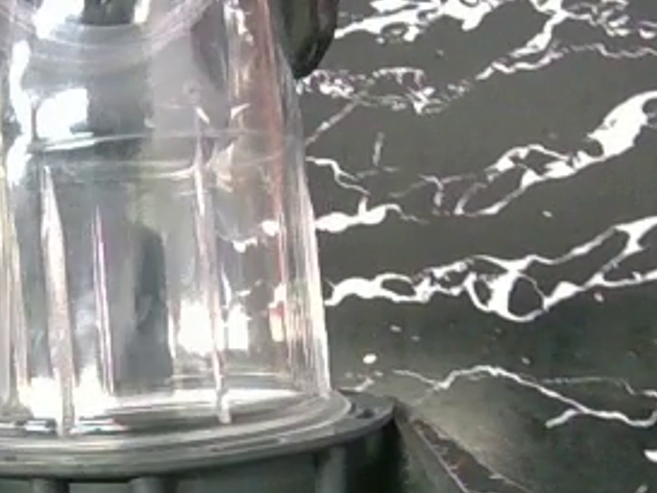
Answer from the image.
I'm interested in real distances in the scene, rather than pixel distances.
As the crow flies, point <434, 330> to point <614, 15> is 15.2 cm.
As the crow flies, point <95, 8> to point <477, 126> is 29.7 cm.
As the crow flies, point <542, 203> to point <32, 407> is 28.7 cm.
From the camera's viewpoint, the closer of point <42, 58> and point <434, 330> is point <42, 58>.
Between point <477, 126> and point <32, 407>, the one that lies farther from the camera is point <477, 126>.
